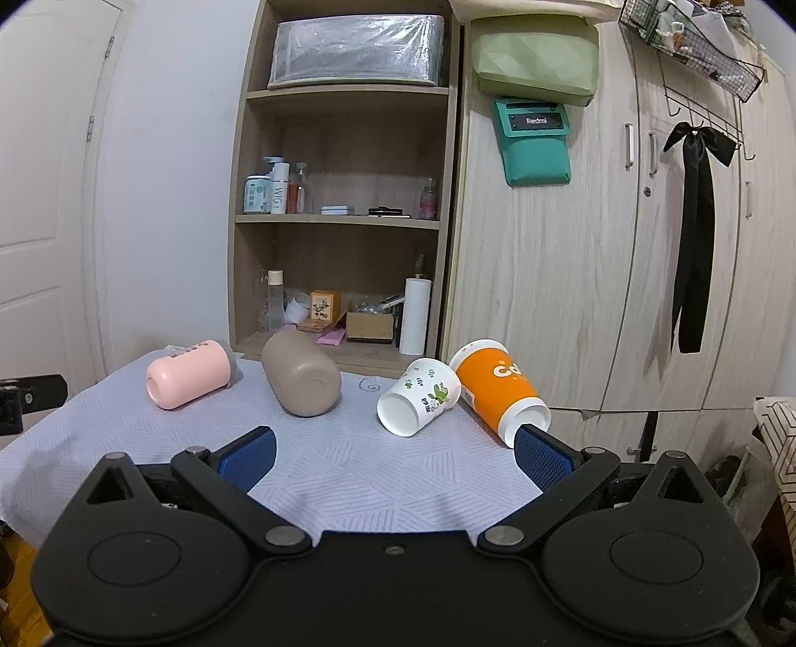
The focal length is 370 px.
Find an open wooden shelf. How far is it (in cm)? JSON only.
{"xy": [344, 219], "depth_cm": 76.5}
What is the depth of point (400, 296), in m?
1.030
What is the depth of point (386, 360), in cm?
85.8
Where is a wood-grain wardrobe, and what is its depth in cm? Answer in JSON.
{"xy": [597, 249], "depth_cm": 66.5}
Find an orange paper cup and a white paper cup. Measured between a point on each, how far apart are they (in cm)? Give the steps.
Orange paper cup: at (500, 391), depth ≈ 39.7 cm
White paper cup: at (421, 396), depth ≈ 38.5 cm
Gap in the image plane ≈ 9.0 cm
Depth gap = 39.7 − 38.5 = 1.2 cm
Straight-line distance = √(gap in the image plane² + depth gap²) = √(9.0² + 1.2²) = 9.1 cm
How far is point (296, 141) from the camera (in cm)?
95.9
